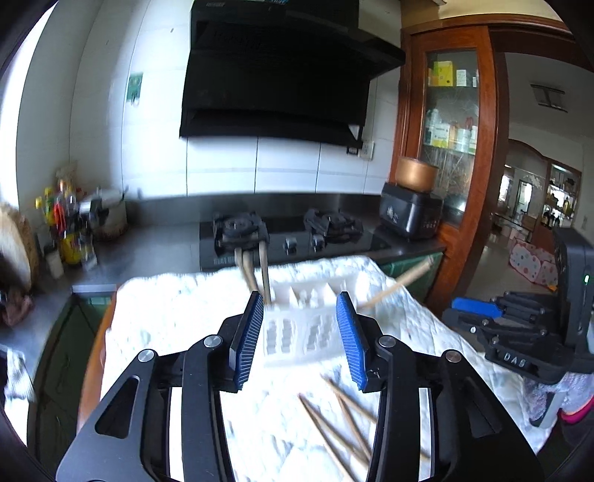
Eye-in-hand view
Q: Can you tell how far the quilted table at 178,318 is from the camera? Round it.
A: The camera depth at the quilted table at 178,318 is 40 centimeters.
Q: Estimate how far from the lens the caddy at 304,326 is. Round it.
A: The depth of the caddy at 304,326 is 30 centimeters.
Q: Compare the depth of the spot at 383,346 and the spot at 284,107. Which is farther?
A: For the spot at 383,346 versus the spot at 284,107, the deeper object is the spot at 284,107.
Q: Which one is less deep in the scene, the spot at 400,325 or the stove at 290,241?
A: The nearer to the camera, of the spot at 400,325 and the stove at 290,241, is the spot at 400,325.
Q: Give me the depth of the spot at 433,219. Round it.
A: The camera's distance to the spot at 433,219 comes out to 96 centimeters.
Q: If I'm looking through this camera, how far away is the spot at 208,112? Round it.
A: The depth of the spot at 208,112 is 79 centimeters.
